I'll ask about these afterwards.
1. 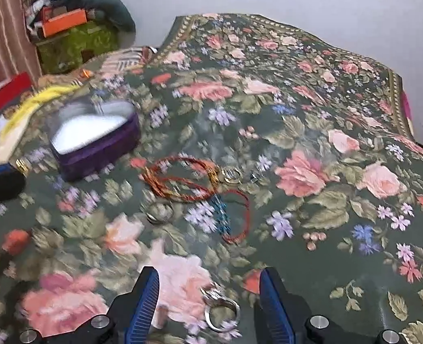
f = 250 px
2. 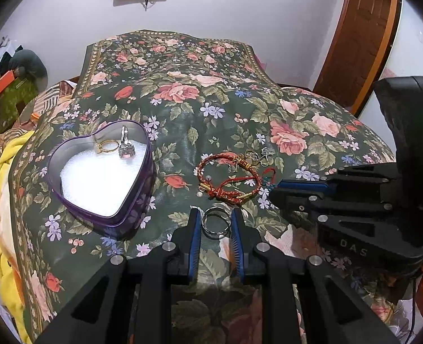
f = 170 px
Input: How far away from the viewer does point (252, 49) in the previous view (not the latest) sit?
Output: Around 0.670 metres.
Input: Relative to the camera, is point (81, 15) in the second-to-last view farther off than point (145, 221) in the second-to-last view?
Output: yes
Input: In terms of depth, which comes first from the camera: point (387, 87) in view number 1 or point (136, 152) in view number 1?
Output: Point (136, 152) in view number 1, I think.
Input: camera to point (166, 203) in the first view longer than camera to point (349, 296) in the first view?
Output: yes
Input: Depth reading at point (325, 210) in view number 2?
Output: Looks like 0.099 metres.
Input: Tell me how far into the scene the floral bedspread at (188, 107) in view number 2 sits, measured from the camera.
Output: I'd say 0.191 metres.
